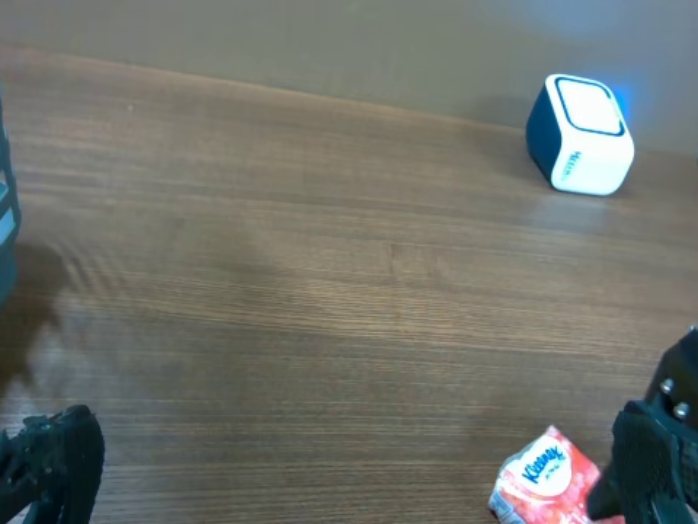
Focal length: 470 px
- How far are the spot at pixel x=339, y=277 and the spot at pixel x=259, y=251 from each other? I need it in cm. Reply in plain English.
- About 6.3 cm.
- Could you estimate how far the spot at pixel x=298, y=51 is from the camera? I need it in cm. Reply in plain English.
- Estimated at 55.8 cm.
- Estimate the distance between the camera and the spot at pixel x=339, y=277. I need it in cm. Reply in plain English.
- It's roughly 34.9 cm from the lens.
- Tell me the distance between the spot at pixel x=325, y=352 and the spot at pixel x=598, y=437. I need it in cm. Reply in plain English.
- roughly 17.6 cm
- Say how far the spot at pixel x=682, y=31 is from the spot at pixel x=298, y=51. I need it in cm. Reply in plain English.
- 46.3 cm
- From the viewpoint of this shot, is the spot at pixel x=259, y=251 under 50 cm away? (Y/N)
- Y.
